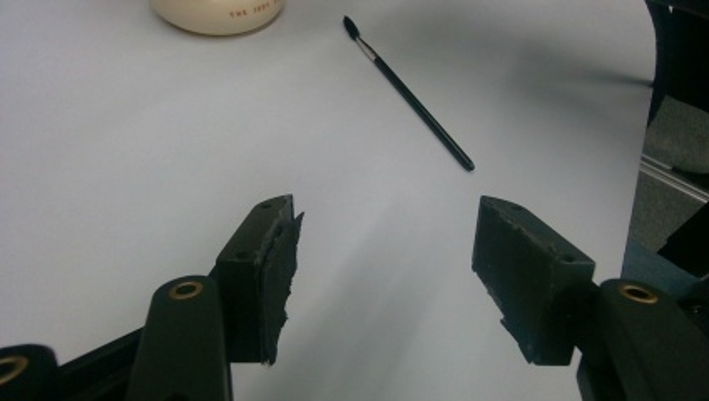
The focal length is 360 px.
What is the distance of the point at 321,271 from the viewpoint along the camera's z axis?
0.594 ft

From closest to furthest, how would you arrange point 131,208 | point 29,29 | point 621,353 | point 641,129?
point 621,353, point 131,208, point 29,29, point 641,129

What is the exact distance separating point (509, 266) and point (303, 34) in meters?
0.26

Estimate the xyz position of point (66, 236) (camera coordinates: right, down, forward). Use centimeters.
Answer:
(-13.9, 1.7, 17.4)

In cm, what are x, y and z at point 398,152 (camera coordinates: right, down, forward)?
(2.8, -3.0, 23.0)

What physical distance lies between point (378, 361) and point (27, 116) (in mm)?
239

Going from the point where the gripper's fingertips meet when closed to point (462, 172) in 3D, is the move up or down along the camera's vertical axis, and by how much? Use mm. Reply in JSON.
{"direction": "up", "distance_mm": 25}

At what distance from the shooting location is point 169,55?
0.825ft

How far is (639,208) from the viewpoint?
1.01m

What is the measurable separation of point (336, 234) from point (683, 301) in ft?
0.95

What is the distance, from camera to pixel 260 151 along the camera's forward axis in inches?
8.54

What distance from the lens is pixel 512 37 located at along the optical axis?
1.055 feet

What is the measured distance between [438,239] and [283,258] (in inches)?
5.09

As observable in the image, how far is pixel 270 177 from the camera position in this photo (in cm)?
20.7

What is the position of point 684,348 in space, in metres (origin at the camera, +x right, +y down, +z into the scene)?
(0.049, 0.022, 0.053)

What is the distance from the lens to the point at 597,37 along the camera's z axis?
1.120 ft

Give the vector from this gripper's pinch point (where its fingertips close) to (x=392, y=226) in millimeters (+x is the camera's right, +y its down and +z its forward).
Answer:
(11, 7, 87)

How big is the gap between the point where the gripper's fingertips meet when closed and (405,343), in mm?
81

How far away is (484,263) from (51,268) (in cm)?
18.7

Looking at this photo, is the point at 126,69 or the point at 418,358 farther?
the point at 126,69

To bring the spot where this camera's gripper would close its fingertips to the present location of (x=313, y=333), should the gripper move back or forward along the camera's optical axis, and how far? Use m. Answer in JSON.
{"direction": "forward", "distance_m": 0.051}

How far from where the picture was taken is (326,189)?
0.682ft

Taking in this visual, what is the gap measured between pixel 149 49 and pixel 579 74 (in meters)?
0.34

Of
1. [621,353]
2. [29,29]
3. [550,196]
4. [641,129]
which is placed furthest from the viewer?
[641,129]

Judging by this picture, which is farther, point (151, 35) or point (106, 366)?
point (151, 35)

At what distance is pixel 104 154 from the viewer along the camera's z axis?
0.20m
